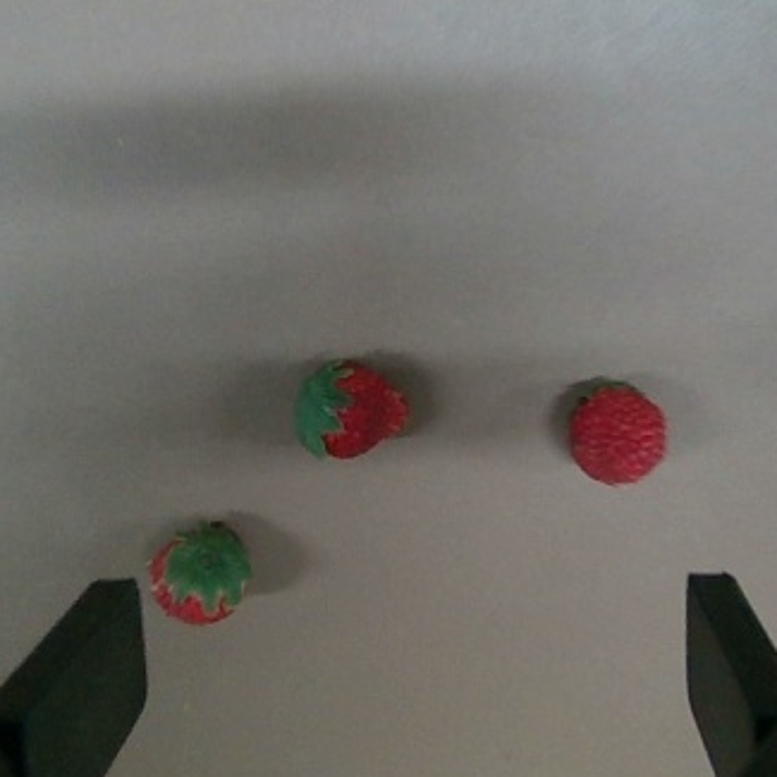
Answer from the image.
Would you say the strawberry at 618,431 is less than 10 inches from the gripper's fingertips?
yes
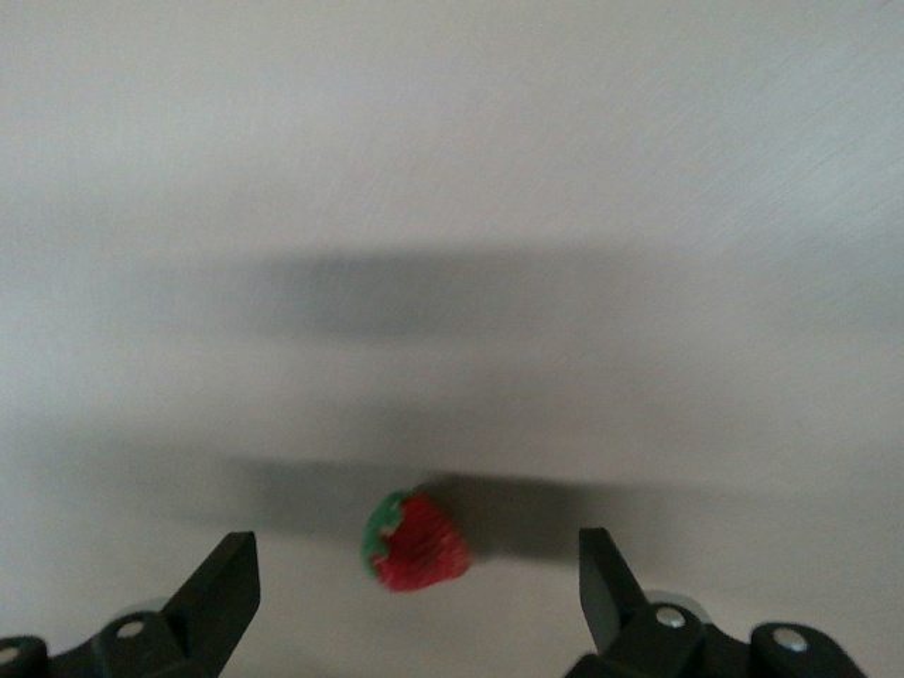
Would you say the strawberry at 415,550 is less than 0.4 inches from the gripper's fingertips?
no
